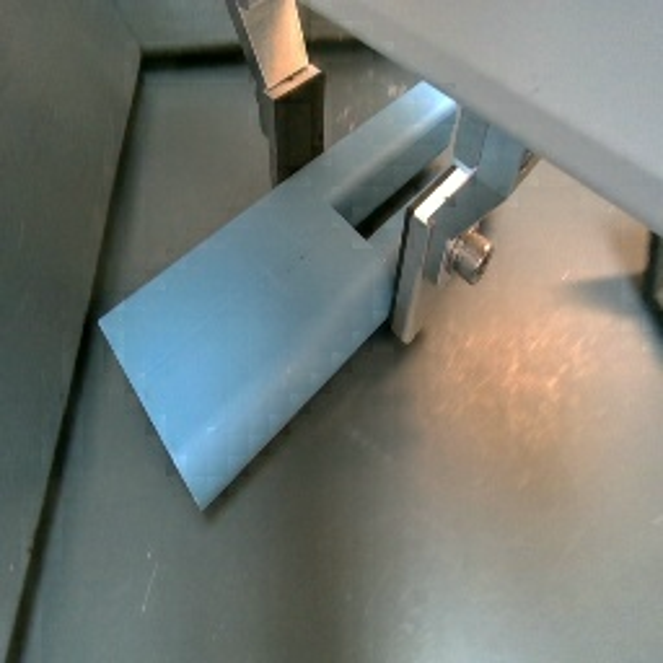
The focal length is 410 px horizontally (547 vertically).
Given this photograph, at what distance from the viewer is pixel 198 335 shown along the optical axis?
0.11 metres

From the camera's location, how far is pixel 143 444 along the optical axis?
12.6 centimetres

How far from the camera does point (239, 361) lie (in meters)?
0.11

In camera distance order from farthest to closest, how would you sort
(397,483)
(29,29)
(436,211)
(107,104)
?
(107,104), (29,29), (397,483), (436,211)

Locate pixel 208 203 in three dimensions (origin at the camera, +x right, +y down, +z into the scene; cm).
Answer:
(-5.0, -4.3, 17.6)

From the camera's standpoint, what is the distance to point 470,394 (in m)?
0.14

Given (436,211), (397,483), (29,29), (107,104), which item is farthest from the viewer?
(107,104)

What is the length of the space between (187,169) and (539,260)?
156 mm

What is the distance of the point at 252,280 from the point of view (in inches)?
4.66

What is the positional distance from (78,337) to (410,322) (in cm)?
10.9

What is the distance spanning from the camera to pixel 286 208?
0.13 m

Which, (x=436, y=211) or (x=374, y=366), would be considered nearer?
(x=436, y=211)

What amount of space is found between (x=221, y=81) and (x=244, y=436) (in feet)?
0.57

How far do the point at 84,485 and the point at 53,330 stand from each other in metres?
0.04

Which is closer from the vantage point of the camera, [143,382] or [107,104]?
[143,382]

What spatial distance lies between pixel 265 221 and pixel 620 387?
0.13m

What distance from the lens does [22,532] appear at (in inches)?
4.13

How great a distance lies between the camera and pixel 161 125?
0.661 feet

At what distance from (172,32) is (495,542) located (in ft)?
0.78

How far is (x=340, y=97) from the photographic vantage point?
8.49 inches

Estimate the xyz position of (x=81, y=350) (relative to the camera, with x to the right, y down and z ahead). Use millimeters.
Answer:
(-84, 4, 140)

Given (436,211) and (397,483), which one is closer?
(436,211)

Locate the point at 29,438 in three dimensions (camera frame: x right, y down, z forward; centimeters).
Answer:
(-8.3, 2.2, 11.3)
